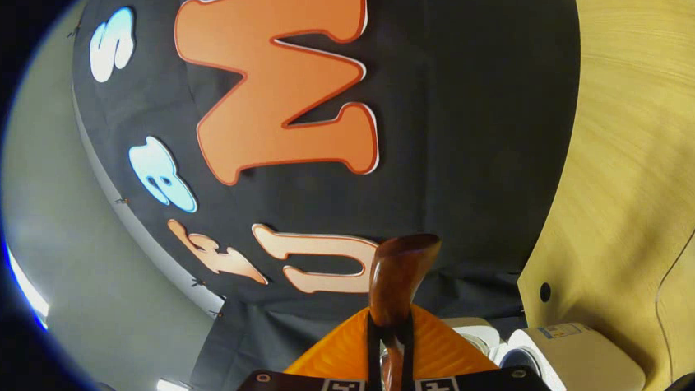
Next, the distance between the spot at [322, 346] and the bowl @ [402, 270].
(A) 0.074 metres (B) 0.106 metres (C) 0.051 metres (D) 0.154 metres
C

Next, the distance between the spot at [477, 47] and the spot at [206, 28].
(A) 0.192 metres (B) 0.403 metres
B

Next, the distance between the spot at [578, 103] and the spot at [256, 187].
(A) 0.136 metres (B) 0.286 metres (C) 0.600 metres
C

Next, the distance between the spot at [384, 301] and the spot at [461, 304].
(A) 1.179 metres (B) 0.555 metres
B

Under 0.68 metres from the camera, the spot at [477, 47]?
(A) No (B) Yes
B

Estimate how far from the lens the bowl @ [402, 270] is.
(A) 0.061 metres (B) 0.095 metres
B

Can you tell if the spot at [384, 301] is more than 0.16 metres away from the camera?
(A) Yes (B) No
B

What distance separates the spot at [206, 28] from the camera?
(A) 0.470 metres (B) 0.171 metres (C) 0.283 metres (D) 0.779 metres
C

